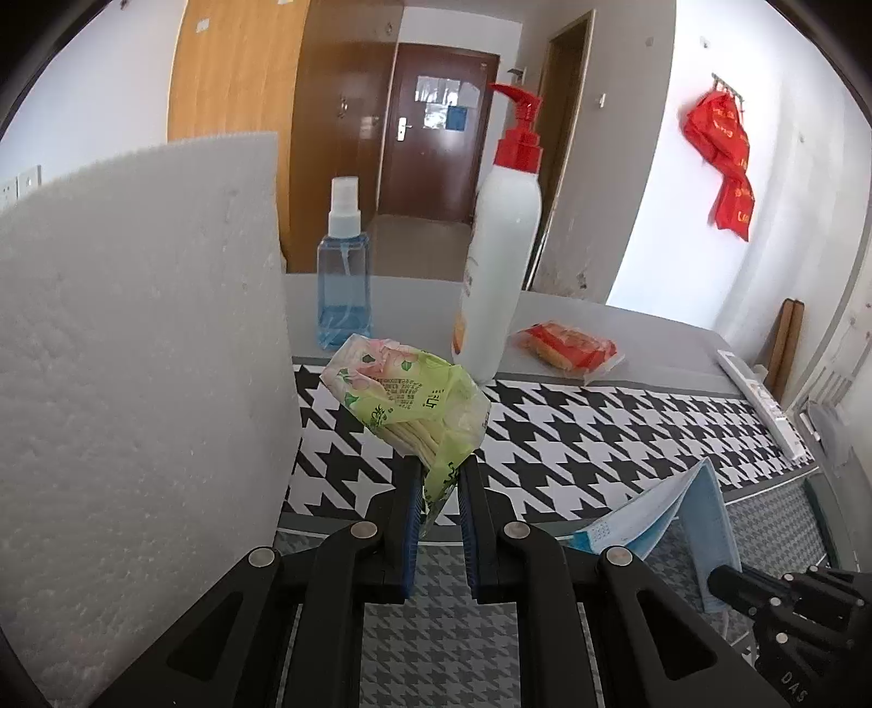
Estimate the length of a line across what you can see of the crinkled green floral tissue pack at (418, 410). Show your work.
Real span ≈ 3.7 cm
Endpoints: (379, 438), (470, 375)
Span in the image = √((470 - 379)² + (438 - 375)²) = 111 px
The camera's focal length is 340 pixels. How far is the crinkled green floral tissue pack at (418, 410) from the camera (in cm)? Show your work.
Distance from the camera = focal length · real span / span in the image = 340 · 3.7 / 111 = 11.3 cm
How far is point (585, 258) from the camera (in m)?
1.378
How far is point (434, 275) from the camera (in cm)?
219.2
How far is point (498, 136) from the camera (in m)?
2.786
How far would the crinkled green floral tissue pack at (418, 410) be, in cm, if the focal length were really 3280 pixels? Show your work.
Distance from the camera = focal length · real span / span in the image = 3280 · 3.7 / 111 = 109.3 cm
